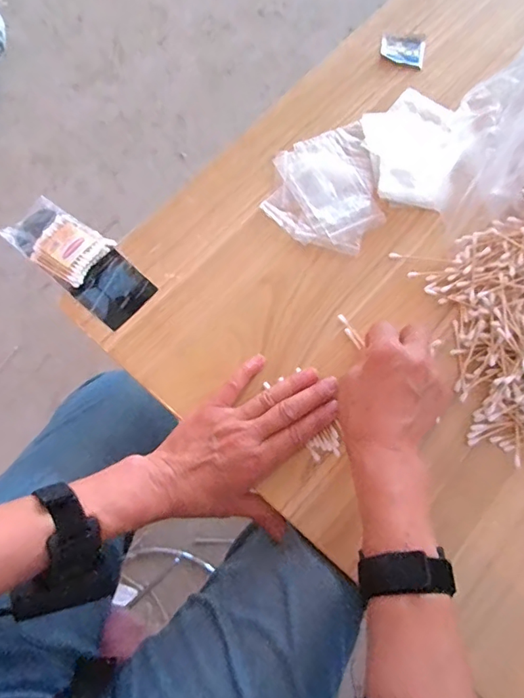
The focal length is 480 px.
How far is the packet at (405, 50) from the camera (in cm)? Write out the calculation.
Edge pixels: (379, 52), (424, 52)
Actual size ≈ 5.3 cm
Size in the image = 424 − 379 = 45 px
Distance from the camera = focal length × actual size / size in the image = 480 × 5.3 / 45 = 56.5 cm
